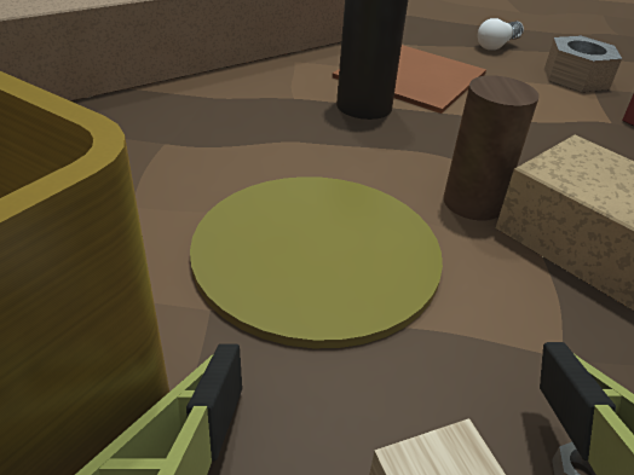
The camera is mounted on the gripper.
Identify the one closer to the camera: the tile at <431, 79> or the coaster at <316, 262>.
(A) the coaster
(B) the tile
(A) the coaster
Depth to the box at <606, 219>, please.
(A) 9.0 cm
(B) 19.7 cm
(B) 19.7 cm
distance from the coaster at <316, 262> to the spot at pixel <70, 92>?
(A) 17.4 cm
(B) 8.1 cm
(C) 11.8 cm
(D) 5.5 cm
(A) 17.4 cm
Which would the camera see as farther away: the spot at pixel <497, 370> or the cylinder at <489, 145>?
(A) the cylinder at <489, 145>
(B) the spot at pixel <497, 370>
(A) the cylinder at <489, 145>
